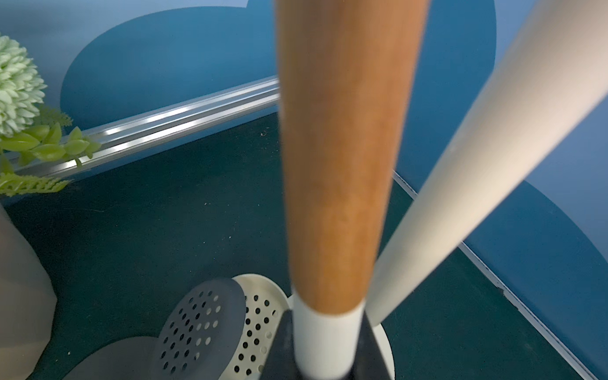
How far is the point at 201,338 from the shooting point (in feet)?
0.885

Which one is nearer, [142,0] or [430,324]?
[142,0]

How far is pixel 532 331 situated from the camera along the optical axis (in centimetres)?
36.5

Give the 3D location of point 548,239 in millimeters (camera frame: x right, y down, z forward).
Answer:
(288, 53, 348)

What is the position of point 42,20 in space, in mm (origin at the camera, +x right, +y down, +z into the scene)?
(-253, -153, 277)

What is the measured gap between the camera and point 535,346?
0.357m

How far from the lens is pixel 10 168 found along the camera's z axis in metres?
0.196

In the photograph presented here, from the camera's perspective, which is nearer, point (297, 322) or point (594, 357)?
point (297, 322)

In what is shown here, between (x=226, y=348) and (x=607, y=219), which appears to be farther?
(x=607, y=219)

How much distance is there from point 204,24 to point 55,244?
30.3cm

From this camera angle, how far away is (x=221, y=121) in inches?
16.58

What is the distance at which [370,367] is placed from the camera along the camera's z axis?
0.073 metres

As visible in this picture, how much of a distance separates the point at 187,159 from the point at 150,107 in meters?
0.088

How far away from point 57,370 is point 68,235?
13.8cm

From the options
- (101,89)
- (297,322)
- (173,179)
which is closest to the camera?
(297,322)

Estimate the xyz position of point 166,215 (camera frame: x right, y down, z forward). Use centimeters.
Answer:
(-17.9, 2.9, 39.7)

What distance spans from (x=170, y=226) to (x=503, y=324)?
0.426 m

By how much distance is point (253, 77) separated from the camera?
17.42 inches

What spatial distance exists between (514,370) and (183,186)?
0.453 m

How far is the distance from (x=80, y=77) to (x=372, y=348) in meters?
0.402

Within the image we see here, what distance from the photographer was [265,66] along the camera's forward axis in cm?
43.9

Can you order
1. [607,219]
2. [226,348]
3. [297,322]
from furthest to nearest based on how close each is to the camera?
[607,219]
[226,348]
[297,322]

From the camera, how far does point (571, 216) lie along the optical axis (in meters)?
0.317
